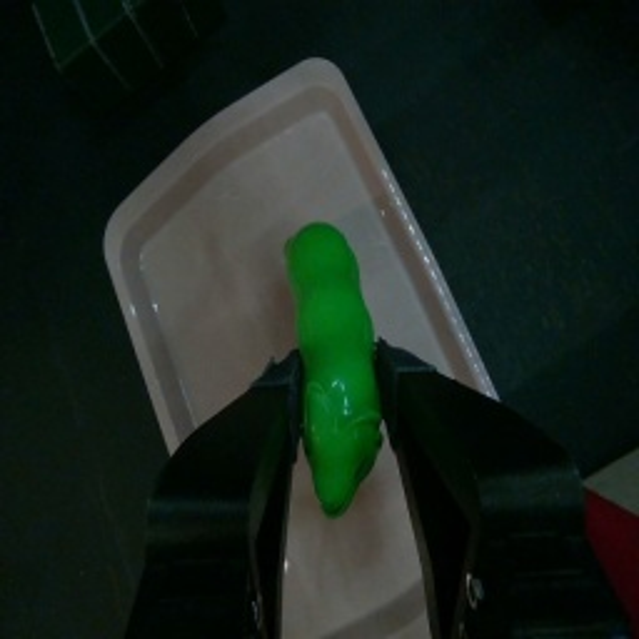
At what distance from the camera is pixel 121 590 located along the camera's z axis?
19.5cm

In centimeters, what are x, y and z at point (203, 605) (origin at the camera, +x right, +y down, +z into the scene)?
(-2.0, 3.6, 6.6)

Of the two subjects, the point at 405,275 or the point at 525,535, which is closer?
the point at 525,535

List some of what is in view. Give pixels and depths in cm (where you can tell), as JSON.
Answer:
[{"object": "flat pink tray", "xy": [188, 213], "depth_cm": 21.7}, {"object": "peas", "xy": [333, 363]}]

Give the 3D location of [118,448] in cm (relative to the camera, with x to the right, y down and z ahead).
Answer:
(-10.6, 5.0, 20.5)

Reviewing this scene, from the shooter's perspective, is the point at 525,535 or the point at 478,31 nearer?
the point at 525,535

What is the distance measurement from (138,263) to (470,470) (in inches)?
7.70

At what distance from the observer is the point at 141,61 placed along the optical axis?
0.219 metres

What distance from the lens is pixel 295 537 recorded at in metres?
0.190

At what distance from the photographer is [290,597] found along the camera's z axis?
0.614 ft

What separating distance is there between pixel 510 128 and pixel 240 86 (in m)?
0.149

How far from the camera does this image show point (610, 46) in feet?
0.662

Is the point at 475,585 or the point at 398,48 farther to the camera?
the point at 398,48

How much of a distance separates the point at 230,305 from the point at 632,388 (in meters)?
0.195

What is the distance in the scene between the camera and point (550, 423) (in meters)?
0.180

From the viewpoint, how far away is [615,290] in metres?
0.185

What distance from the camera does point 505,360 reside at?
18.7 centimetres

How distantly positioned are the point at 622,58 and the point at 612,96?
0.017 meters
